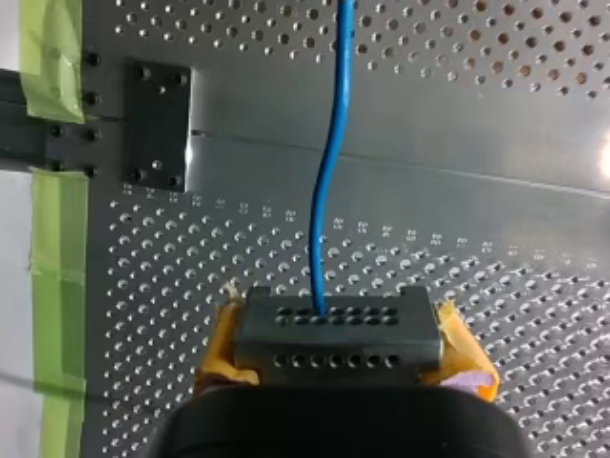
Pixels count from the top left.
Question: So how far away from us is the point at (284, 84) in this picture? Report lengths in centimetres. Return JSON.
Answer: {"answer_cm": 44.8}

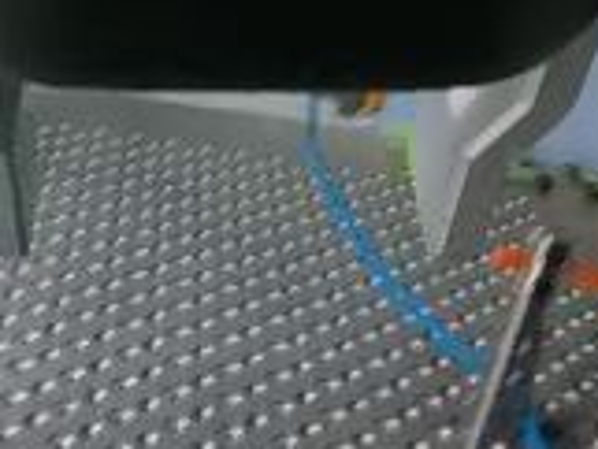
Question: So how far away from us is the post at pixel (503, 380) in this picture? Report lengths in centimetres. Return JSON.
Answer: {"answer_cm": 22.8}

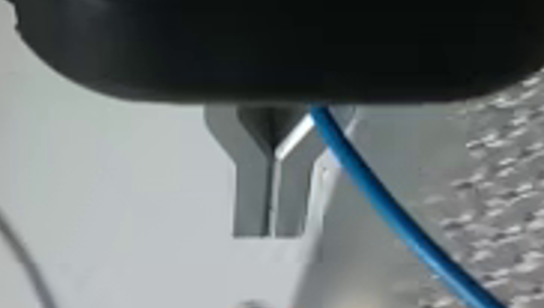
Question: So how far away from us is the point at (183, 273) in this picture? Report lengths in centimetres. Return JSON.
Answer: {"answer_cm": 44.9}

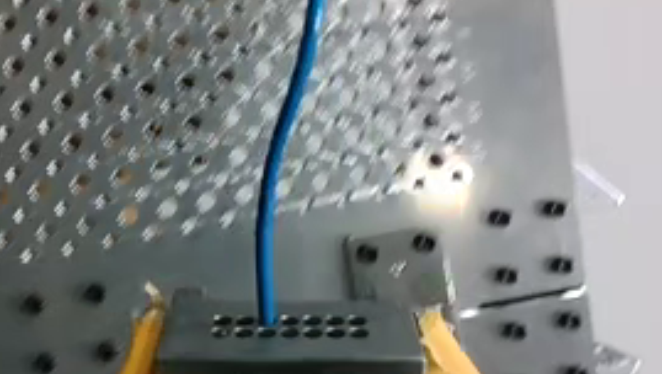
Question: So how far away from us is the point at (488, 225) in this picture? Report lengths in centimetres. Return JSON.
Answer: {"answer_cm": 39.6}

